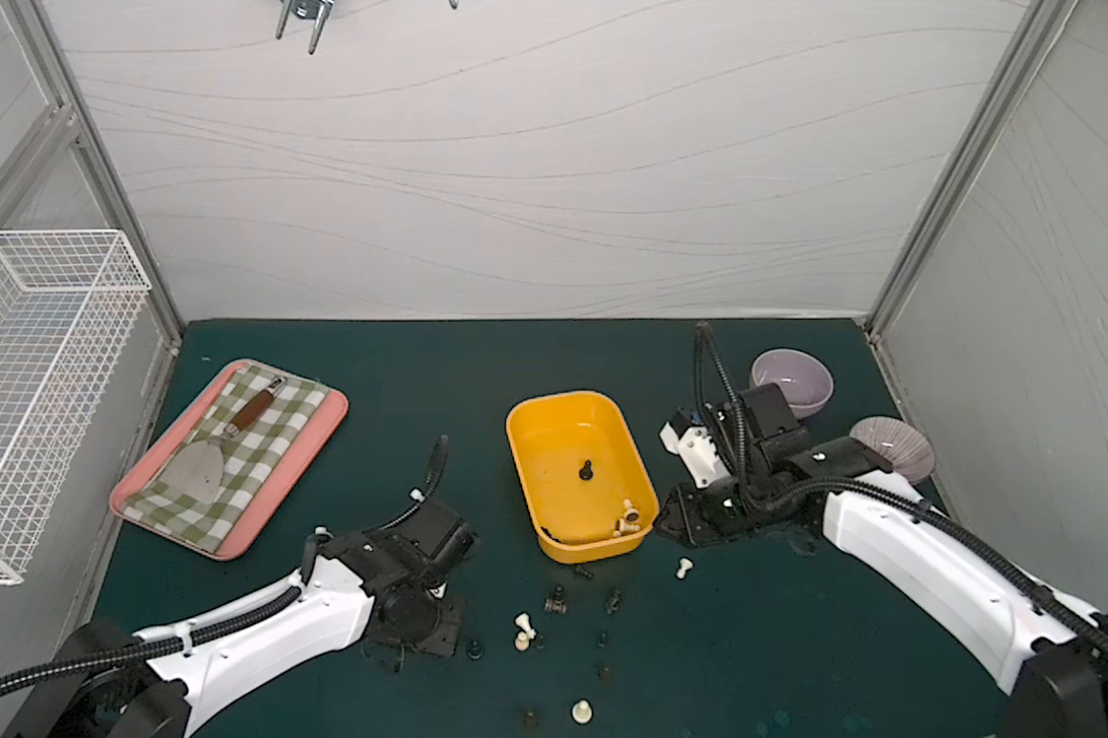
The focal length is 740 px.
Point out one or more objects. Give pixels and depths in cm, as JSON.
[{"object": "purple ribbed bowl", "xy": [906, 451], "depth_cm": 104.5}, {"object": "purple bowl upright", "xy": [803, 384], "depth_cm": 112.0}, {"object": "pink tray", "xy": [328, 417], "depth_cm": 110.9}, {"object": "yellow plastic storage box", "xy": [589, 490], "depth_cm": 104.2}]
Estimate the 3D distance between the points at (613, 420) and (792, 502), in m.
0.447
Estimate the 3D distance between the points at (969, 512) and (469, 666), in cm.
75.5
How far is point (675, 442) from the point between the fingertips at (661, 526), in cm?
11.1
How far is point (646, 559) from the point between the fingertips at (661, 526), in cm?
12.0
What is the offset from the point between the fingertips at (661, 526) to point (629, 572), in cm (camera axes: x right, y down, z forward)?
-2.1, 7.6, 9.7
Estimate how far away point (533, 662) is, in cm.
88.6
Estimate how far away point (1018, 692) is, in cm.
44.4
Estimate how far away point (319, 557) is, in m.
0.600
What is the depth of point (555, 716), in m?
0.838
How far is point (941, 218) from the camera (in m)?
1.084
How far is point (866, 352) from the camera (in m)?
1.225
